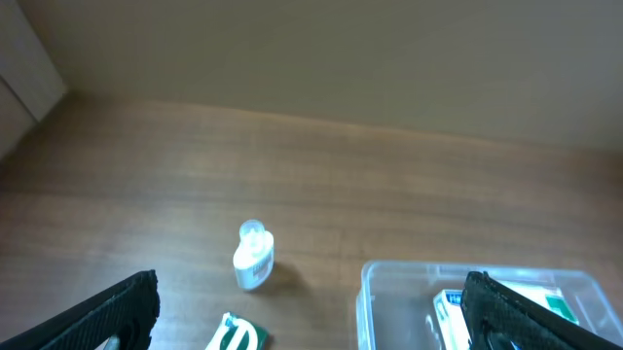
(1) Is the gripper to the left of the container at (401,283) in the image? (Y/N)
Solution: Y
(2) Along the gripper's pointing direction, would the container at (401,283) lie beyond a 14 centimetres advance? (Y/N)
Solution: Y
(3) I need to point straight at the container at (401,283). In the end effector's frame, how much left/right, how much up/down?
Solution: right: 13.9 centimetres; down: 29.3 centimetres
